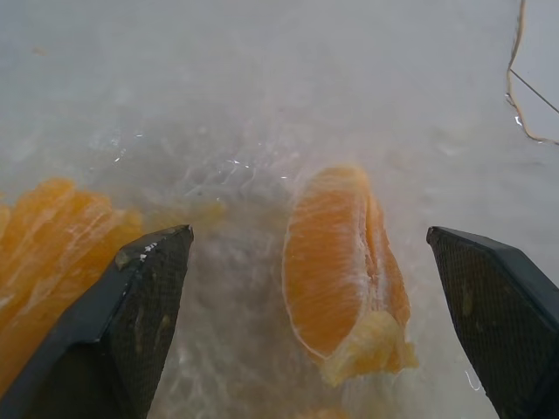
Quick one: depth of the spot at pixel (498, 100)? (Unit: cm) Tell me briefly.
16.1 cm.
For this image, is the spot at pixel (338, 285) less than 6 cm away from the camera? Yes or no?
No
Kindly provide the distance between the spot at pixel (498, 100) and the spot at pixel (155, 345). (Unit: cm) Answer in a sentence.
That's roughly 17.7 cm.
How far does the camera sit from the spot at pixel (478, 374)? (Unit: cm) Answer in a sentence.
That's 7.7 cm.
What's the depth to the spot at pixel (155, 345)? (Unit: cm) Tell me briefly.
Approximately 7.3 cm.
